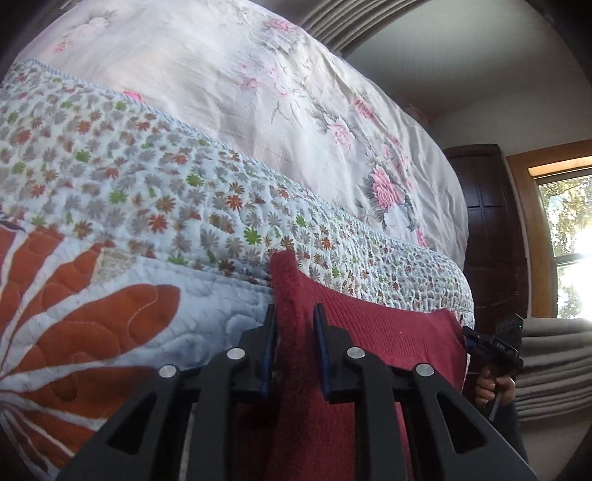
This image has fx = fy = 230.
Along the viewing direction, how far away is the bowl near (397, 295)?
The camera can't see the bowl from here.

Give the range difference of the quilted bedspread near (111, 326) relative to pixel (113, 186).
approximately -3.6 cm

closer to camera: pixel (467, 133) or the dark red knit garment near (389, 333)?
the dark red knit garment near (389, 333)

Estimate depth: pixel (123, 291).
approximately 8.3 cm

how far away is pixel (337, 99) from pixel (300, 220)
approximately 56.5 cm

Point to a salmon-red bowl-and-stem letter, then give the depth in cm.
I can't answer that: there isn't a salmon-red bowl-and-stem letter in the photo.

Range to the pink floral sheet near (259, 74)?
approximately 39.3 cm

